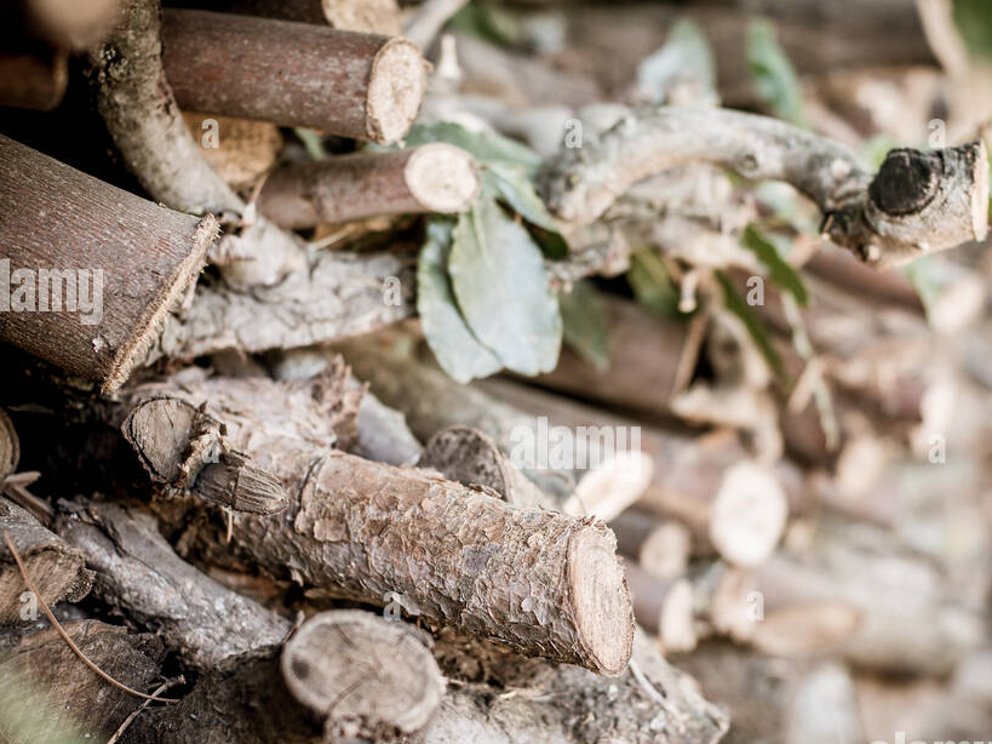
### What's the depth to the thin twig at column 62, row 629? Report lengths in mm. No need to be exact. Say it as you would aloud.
Four hundred seventy-eight millimetres

